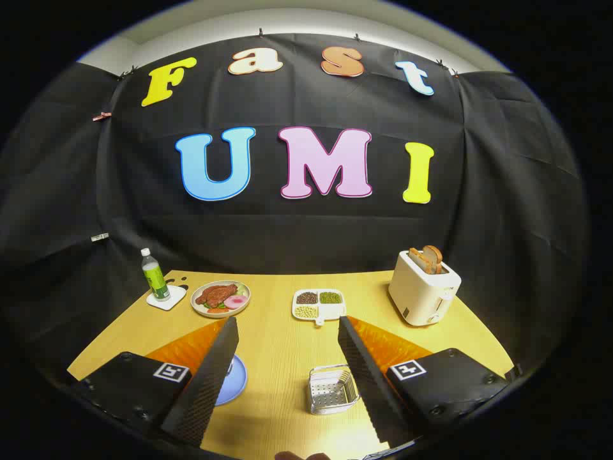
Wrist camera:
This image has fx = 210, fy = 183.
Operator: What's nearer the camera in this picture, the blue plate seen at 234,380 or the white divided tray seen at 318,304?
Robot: The blue plate.
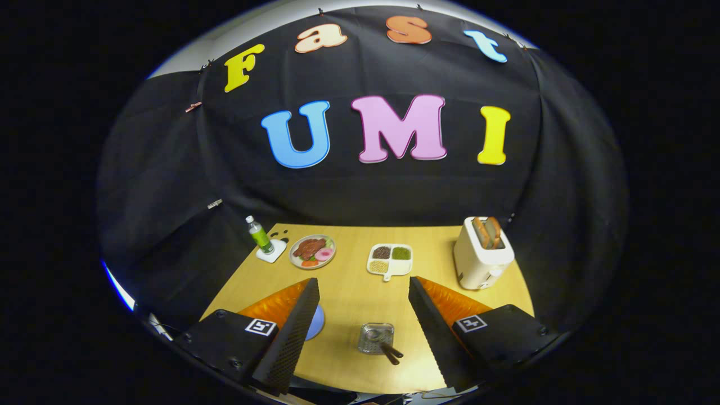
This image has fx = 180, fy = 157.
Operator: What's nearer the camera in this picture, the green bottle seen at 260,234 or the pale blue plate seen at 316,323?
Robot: The pale blue plate.
